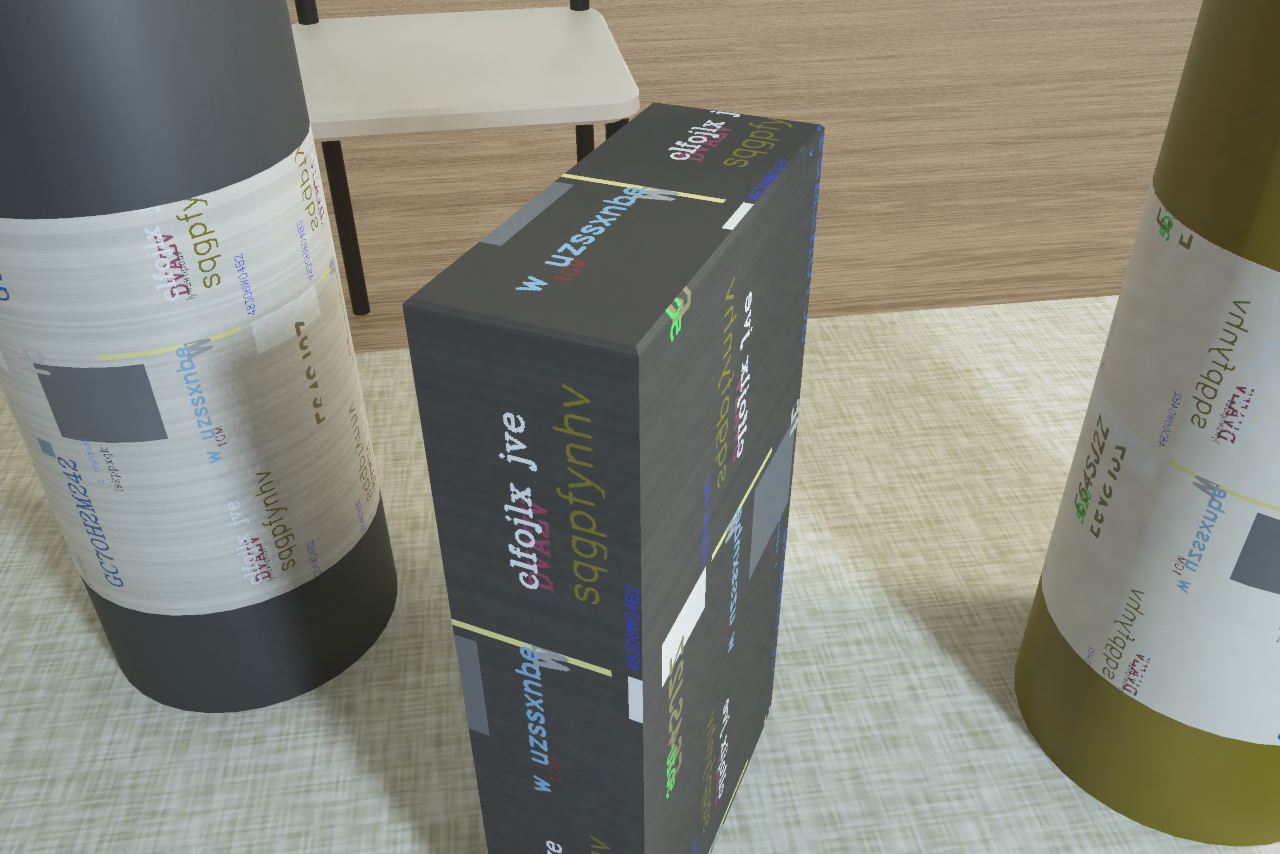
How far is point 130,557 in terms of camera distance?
0.910 ft

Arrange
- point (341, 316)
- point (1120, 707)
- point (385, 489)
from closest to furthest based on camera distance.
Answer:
point (1120, 707) → point (341, 316) → point (385, 489)

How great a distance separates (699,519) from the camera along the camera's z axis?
0.188 m

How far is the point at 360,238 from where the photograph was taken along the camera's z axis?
198.6 cm

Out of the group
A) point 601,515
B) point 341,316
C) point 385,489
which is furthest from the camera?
point 385,489

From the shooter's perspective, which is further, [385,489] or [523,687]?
[385,489]

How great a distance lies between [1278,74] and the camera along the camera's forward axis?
18.7 centimetres

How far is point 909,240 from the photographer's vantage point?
77.08 inches

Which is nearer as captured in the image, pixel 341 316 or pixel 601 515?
pixel 601 515

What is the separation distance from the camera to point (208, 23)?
21.9 centimetres

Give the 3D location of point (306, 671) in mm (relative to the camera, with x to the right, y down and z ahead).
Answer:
(-98, 72, 314)

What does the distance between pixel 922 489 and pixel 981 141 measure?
2170mm

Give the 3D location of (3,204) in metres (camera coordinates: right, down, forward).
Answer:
(-0.131, -0.046, 0.221)

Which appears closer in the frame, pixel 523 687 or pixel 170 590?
pixel 523 687

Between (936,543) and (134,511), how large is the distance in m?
0.251

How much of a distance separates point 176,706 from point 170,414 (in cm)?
10.6

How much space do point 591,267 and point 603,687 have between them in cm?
7.2

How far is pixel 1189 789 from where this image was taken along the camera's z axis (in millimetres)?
266

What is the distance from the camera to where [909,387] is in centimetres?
44.8

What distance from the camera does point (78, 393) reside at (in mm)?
247

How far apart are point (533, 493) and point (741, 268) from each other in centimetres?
5.1

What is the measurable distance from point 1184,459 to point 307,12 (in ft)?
4.884

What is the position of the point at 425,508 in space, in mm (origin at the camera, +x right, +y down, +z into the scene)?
(-77, 29, 387)
